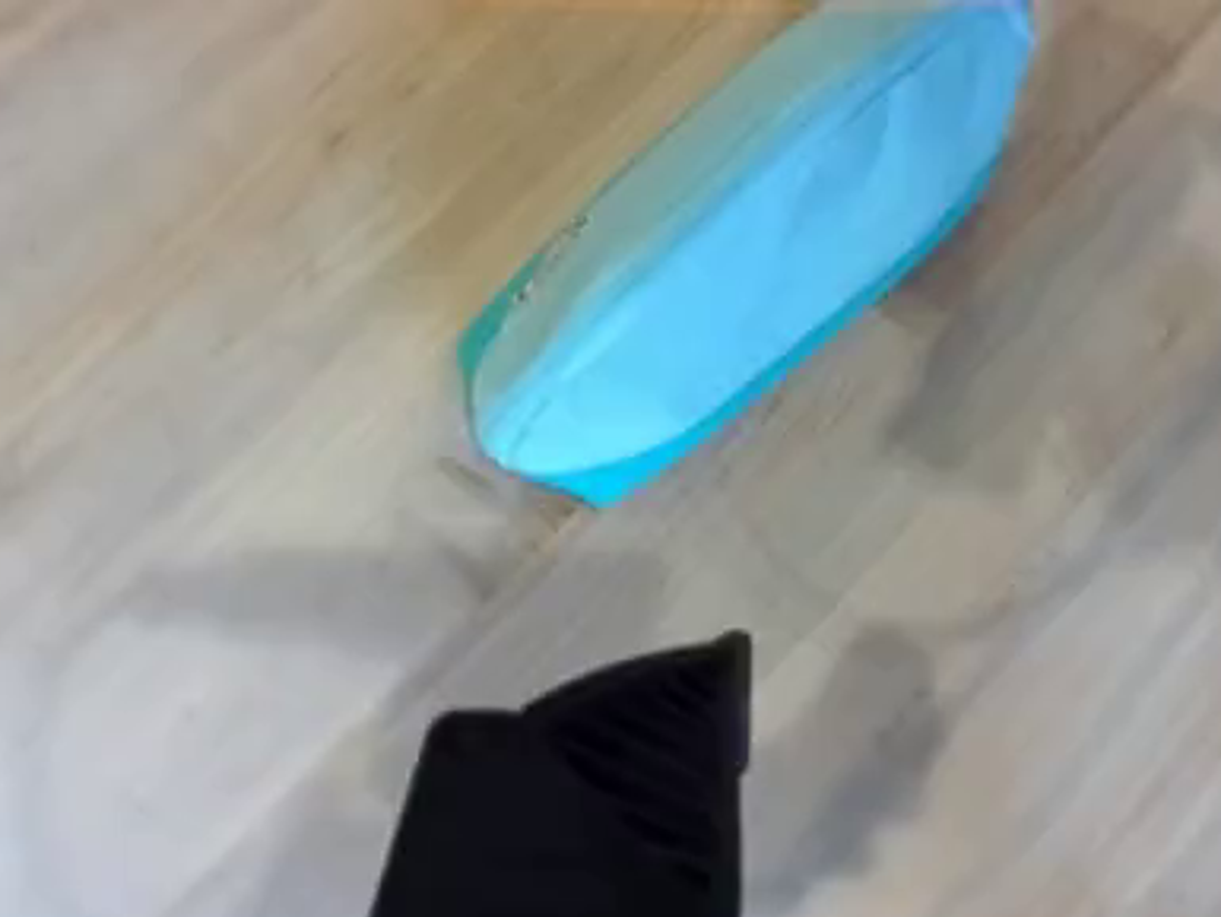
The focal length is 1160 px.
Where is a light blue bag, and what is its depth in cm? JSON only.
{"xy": [756, 226], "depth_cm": 34.1}
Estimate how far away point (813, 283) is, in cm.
37.5
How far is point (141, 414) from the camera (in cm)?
37.2
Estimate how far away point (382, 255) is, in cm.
39.6
